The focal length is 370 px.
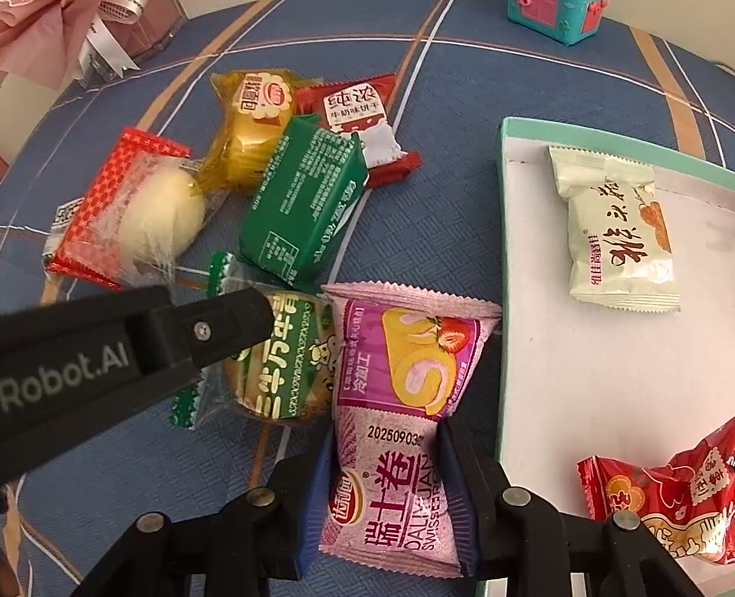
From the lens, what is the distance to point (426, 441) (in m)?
0.106

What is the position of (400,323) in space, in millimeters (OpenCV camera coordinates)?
(11, 8, 120)

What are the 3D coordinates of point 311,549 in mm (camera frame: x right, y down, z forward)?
(-13, 55, 68)

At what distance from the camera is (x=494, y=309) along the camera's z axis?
0.132m

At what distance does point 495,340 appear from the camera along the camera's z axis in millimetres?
154

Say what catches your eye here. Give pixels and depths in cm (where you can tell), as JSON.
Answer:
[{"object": "pink Swiss roll packet", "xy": [400, 435], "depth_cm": 10.7}, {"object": "red-and-white biscuit packet", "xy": [358, 119], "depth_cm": 18.9}, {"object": "yellow cake", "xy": [255, 125], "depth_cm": 17.1}, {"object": "white packet", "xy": [613, 235], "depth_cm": 14.1}, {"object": "red packet", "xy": [96, 211]}, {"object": "green packet", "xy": [297, 204], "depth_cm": 15.5}]

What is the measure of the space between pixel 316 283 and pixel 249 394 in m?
0.067

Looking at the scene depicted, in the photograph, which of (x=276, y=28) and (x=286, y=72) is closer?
(x=286, y=72)

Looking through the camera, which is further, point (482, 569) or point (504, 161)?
point (504, 161)

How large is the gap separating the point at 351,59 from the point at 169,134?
0.517ft

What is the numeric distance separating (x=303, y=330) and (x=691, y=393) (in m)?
0.182

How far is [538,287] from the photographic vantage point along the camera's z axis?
0.158 m

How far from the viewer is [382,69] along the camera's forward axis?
23.6 cm

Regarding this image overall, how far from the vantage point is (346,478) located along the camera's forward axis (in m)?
0.106

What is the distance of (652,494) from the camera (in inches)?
3.61

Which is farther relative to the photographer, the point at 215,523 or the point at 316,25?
the point at 316,25

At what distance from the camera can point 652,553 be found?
46mm

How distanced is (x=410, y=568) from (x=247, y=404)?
81 millimetres
